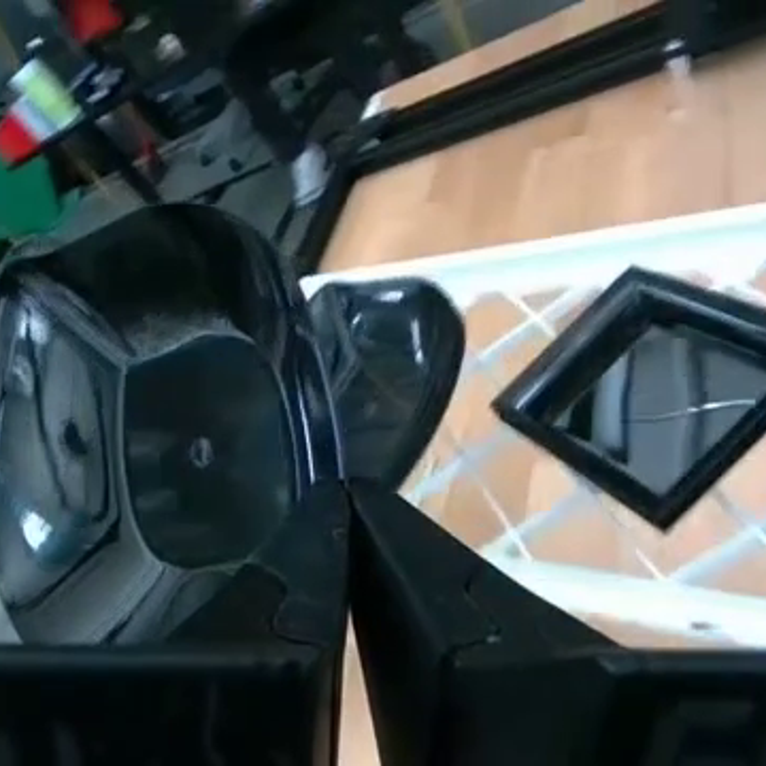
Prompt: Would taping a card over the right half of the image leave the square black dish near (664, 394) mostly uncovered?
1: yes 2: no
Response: 2

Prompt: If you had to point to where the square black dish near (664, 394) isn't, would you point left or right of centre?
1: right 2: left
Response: 2

